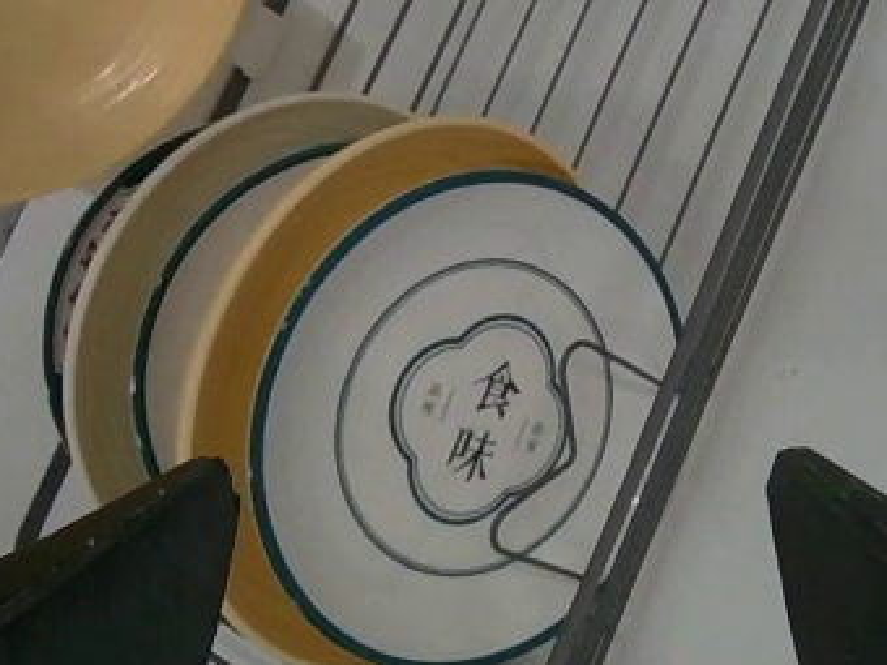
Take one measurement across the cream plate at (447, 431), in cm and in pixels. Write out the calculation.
Real span ≈ 17.3 cm
Opposite edges: (350, 649), (543, 178)
Span in pixels = √((543 − 350)² + (649 − 178)²) = 509 px
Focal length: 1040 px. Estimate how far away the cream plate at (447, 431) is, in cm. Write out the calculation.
Distance from the camera = focal length × real span / span in pixels = 1040 × 17.3 / 509 = 35.3 cm
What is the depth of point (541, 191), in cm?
35.9
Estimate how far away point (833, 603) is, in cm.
11.8
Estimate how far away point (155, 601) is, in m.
0.12
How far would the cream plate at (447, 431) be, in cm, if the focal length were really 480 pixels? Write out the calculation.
Distance from the camera = focal length × real span / span in pixels = 480 × 17.3 / 509 = 16.3 cm
